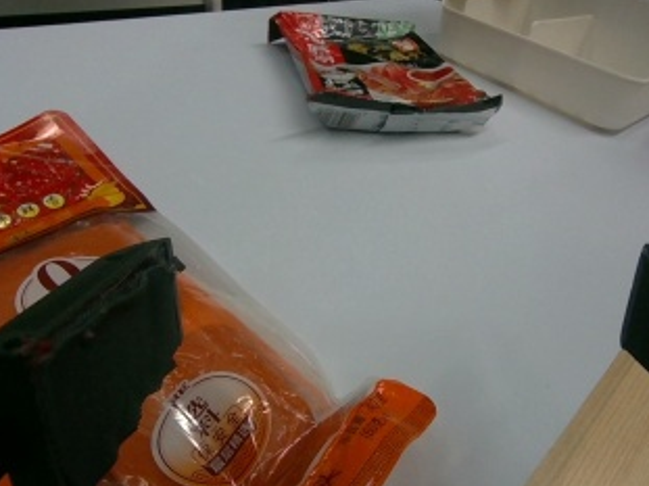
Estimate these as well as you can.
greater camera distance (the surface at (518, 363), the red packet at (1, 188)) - the red packet at (1, 188)
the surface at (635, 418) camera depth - 18.6cm
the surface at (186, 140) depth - 30.3cm
